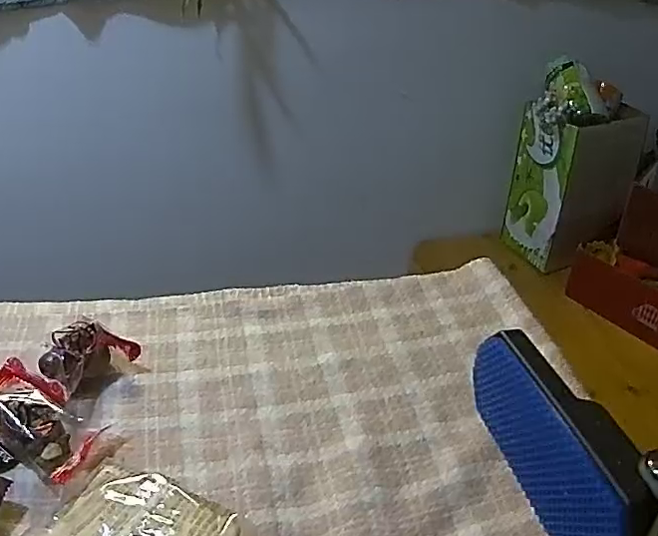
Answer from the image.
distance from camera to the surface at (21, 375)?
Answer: It's about 33.9 cm away.
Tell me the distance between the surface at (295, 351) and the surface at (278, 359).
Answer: It comes to 1.5 cm.
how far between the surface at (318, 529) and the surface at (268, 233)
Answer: roughly 65.9 cm
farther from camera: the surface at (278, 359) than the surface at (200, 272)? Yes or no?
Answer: No.
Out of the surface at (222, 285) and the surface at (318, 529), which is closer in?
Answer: the surface at (318, 529)
